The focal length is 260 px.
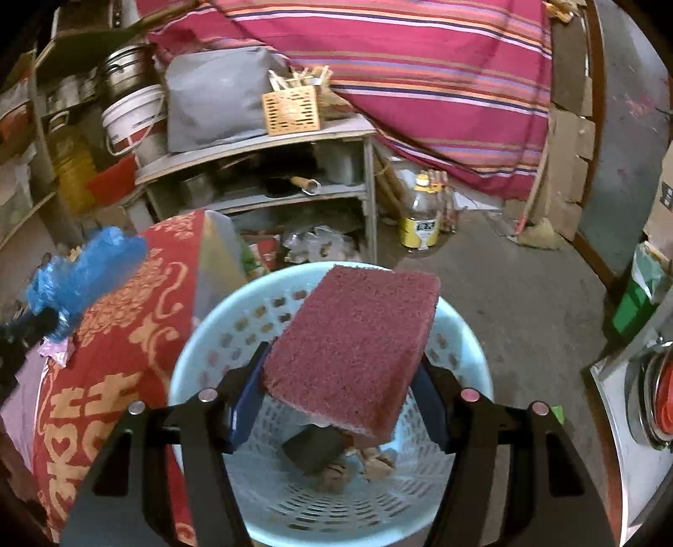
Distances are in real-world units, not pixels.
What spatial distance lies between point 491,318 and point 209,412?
2.992 ft

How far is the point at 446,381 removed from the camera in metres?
0.082

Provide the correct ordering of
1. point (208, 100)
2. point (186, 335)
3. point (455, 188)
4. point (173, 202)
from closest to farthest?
point (186, 335), point (208, 100), point (173, 202), point (455, 188)

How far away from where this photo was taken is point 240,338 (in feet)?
0.798

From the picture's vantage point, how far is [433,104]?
0.808 m

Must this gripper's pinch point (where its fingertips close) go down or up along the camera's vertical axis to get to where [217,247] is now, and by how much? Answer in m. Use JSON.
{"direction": "up", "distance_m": 0.087}

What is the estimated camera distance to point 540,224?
0.997 metres

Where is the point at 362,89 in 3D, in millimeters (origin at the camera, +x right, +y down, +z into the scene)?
(91, -687, 778)

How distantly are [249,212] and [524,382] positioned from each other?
1.135 m

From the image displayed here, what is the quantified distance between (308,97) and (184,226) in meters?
0.441

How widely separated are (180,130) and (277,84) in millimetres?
429

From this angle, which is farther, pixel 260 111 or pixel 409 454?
pixel 260 111

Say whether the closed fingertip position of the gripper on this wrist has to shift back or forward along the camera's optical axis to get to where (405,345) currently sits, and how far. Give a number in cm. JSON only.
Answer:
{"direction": "back", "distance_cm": 3.1}

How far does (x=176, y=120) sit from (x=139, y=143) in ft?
0.614

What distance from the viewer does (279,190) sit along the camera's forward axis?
752 mm

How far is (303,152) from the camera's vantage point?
2.715ft

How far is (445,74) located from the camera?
28.11 inches

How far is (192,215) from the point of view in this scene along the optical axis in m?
0.426

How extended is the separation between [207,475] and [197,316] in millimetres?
253

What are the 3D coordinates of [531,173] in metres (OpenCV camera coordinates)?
(1.008, -0.530, 0.996)

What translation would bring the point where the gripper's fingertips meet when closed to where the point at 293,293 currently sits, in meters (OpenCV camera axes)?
(-0.047, -0.019, 0.135)

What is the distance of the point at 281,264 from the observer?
98.2 centimetres

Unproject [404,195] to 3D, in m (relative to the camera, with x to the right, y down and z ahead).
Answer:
(0.267, -0.319, 0.980)

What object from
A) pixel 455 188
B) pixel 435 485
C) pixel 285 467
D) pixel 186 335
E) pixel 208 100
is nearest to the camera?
pixel 435 485

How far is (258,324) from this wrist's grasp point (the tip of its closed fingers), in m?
0.153

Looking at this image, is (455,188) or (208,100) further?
(455,188)

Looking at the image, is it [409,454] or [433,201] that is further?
[433,201]
